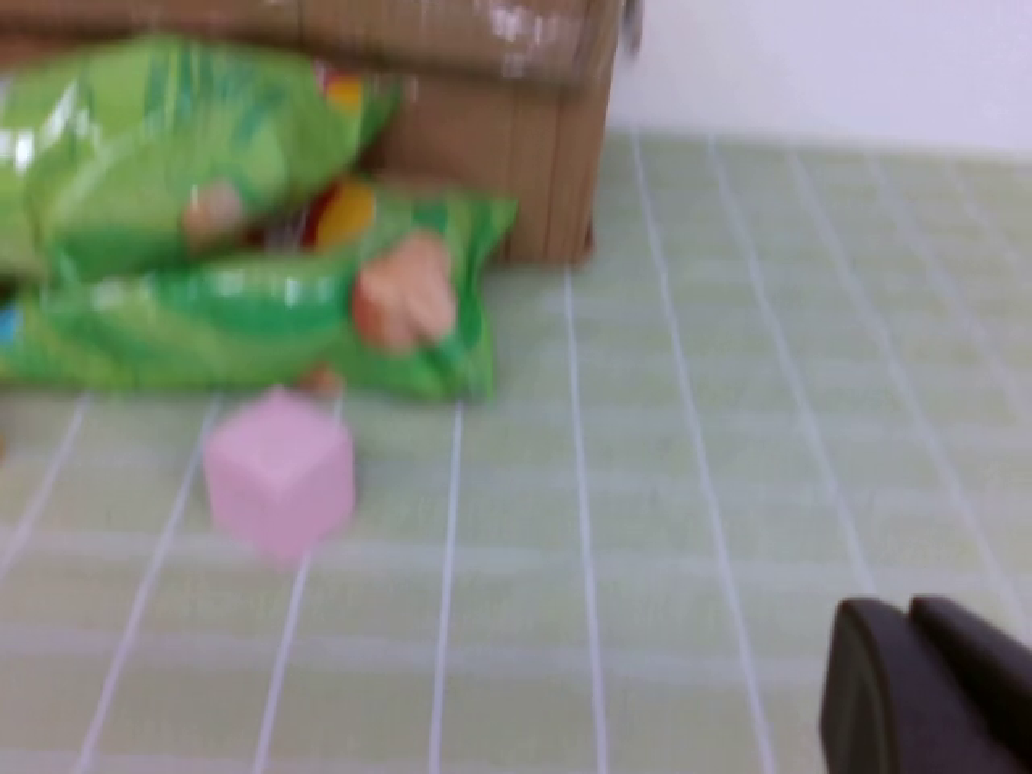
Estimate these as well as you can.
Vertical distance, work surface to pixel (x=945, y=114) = 2.2 cm
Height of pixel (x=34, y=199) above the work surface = 8.1 cm
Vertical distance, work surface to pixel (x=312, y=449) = 3.5 cm
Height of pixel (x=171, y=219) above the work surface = 8.5 cm
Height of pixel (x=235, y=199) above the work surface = 9.8 cm
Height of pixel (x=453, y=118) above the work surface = 7.6 cm
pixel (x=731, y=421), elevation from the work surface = 0.0 cm
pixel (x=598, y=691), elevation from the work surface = 0.0 cm
